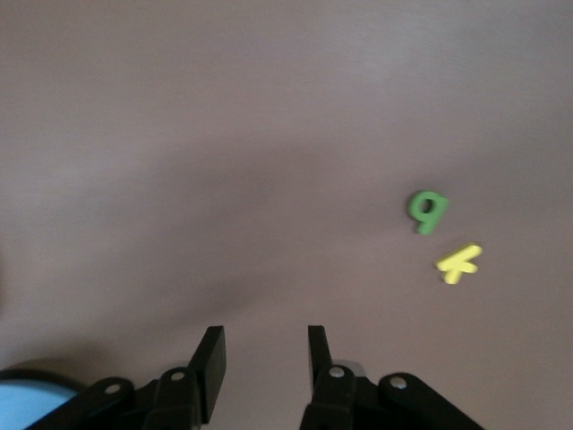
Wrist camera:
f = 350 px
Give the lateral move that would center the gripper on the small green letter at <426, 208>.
The side offset from the fingertips to the small green letter at <426, 208> works out to 120 millimetres to the right.
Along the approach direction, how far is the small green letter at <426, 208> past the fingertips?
The forward offset of the small green letter at <426, 208> from the gripper's fingertips along the gripper's pointing direction is 112 millimetres.
